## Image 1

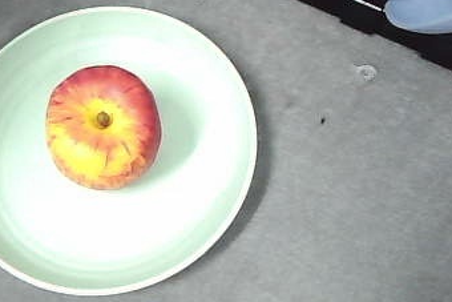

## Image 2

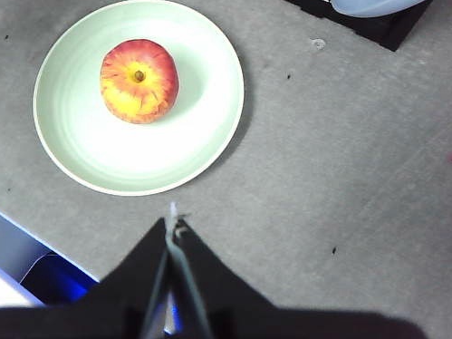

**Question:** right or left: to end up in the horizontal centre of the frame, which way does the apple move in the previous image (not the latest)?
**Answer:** Right.

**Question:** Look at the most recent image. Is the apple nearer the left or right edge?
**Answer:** Left.

